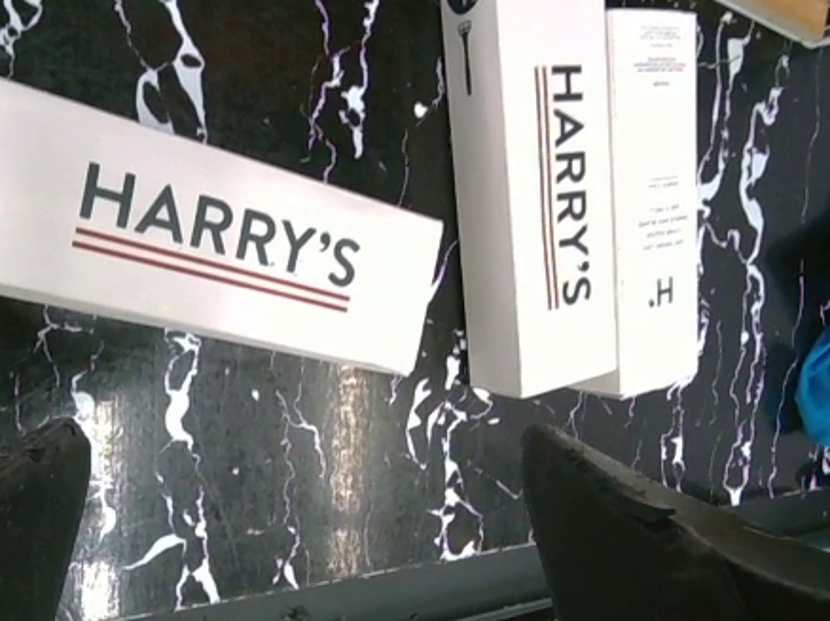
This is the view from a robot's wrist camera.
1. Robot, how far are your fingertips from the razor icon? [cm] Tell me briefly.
Distance from the fingertips to the razor icon: 20.7 cm.
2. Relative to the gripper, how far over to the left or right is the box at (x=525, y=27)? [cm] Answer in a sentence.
The sideways correction needed to align the end effector with the box at (x=525, y=27) is 7.9 cm to the right.
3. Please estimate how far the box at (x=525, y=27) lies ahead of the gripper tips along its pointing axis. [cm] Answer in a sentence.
For the fingertips to be even with the box at (x=525, y=27), the arm must advance 19.1 cm.
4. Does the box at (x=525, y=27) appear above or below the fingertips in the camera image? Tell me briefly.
The box at (x=525, y=27) appears above the fingertips in the camera image.
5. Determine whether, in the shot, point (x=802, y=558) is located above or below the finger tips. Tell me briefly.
Point (x=802, y=558) appears below the finger tips in the shot.
